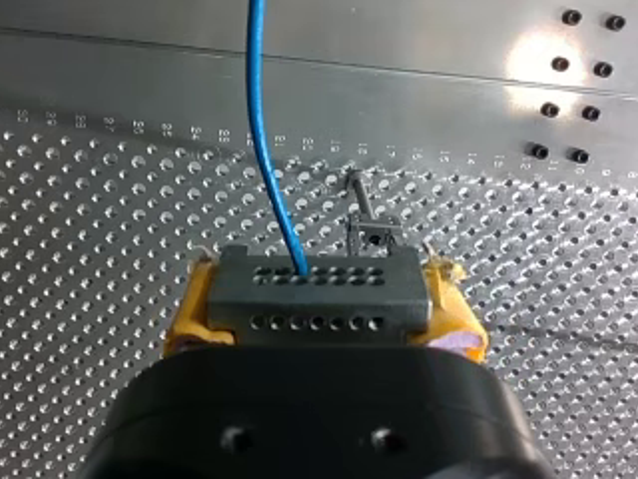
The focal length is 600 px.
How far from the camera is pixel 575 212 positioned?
0.47 meters

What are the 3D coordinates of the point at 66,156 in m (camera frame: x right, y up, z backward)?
(-0.189, 0.062, -0.455)

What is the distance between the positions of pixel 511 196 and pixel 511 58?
10.2 centimetres

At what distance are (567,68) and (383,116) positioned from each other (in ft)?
0.44

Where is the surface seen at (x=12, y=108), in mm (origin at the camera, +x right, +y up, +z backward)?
(-223, 95, -444)

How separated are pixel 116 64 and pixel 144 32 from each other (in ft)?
0.10

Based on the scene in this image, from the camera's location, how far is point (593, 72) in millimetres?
433

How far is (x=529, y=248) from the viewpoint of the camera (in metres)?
0.48

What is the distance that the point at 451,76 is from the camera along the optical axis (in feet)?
1.43

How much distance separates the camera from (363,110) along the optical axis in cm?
44.2

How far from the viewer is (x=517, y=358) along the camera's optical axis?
0.52 m

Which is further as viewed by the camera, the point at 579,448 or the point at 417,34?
the point at 579,448

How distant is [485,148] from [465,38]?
0.264 ft

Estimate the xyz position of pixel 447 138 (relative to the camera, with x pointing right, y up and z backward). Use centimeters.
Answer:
(9.6, 7.5, -45.0)

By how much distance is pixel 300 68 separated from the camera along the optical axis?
433mm

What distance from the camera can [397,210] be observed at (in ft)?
1.54

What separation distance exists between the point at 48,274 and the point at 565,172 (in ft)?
1.35

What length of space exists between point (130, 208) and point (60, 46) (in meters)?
0.12

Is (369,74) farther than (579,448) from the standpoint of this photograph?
No

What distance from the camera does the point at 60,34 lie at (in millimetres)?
426
